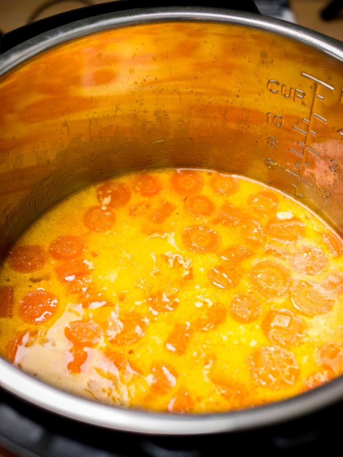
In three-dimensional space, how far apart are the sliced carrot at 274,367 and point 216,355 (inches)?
Somewhere around 1.2 in.
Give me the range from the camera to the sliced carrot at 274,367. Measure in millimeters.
Roughly 413 mm.
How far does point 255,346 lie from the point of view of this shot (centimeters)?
42.2 cm or so.
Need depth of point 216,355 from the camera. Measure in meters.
It's roughly 0.418 m from the lens.
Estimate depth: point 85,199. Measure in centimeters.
The depth is 50.3 cm.
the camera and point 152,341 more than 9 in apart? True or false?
true
